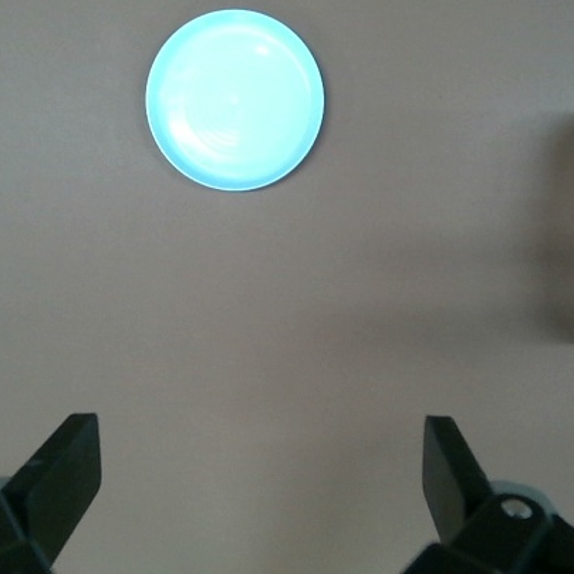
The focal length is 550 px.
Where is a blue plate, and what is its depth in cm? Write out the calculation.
Position in the image: (236, 84)
Edges: (235, 10), (235, 189)
Size in the image = 189 - 10 = 179 px
True size ≈ 18.4 cm
Depth = focal length * true size / size in the image = 550 * 18.4 / 179 = 56.5 cm
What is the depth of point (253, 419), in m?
0.625
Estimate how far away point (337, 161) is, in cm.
59.5
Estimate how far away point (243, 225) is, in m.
0.602
